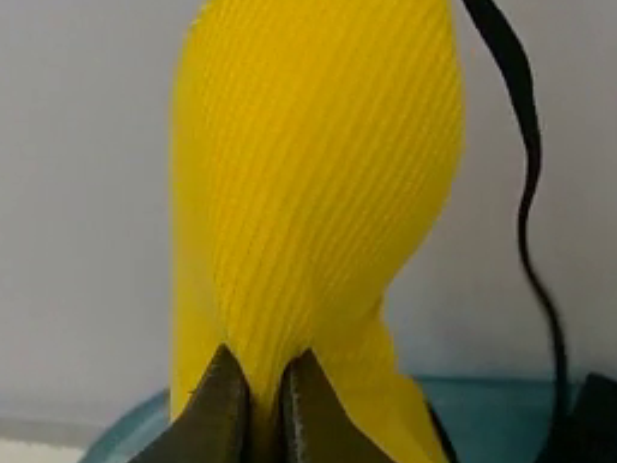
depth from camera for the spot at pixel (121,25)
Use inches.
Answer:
11.1 in.
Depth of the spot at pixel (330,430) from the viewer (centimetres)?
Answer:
10.7 cm.
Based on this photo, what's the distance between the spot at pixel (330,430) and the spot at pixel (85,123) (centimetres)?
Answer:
23.8 cm.
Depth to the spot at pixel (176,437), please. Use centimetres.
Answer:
10.4 cm.
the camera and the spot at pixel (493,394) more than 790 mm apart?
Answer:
No.
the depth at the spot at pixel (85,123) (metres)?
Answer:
0.323 m.
